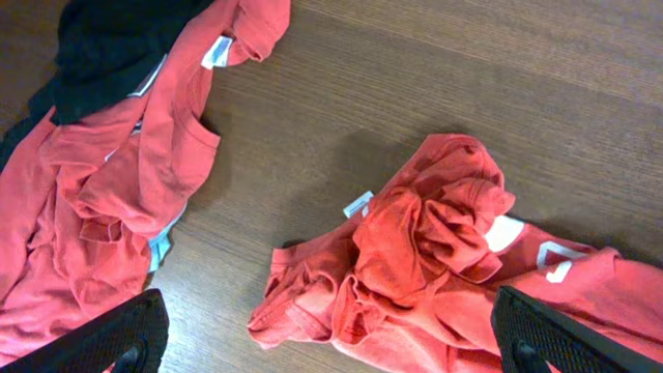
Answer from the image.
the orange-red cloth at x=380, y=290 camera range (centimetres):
25.1
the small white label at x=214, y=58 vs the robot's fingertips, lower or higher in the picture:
higher
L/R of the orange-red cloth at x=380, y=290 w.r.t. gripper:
right
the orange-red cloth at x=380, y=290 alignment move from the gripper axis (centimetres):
3.6 to the right; 10.8 down
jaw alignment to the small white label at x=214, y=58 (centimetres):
12.5 to the left; 3.8 up
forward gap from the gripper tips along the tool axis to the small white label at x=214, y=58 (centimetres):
30.8
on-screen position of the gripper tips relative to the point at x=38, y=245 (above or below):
below
